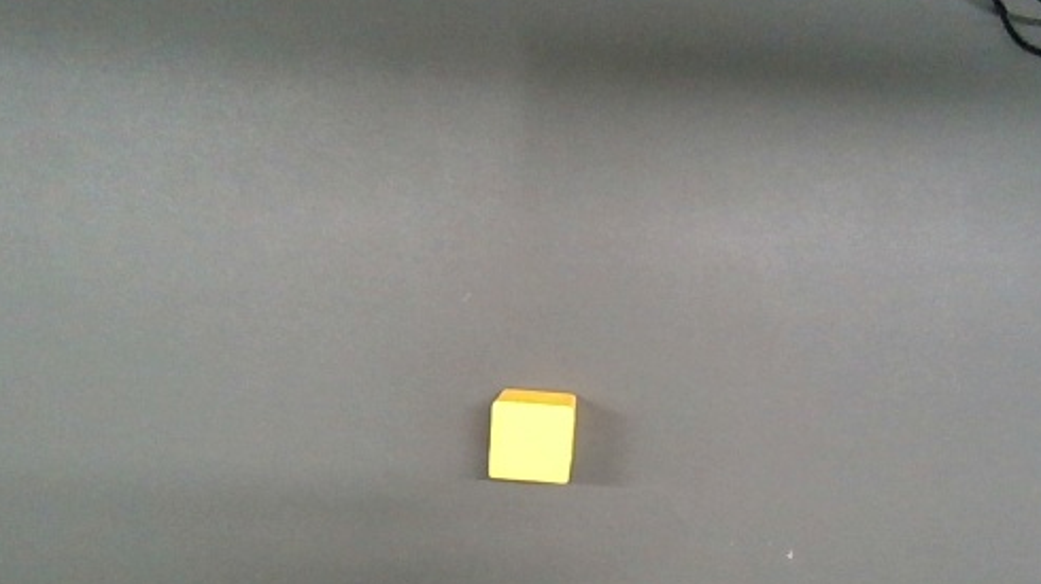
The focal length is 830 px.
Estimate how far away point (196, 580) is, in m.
0.583
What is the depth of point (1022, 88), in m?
0.539
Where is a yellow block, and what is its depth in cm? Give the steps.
Pixel: (530, 419)
Edge pixels: (492, 432), (572, 439)
Span in the image = √((572 − 492)² + (439 − 432)²) = 80 px
True span ≈ 5.1 cm
Distance from the camera = focal length × true span ÷ span in the image = 830 × 5.1 ÷ 80 = 52.9 cm
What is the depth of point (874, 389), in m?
0.564
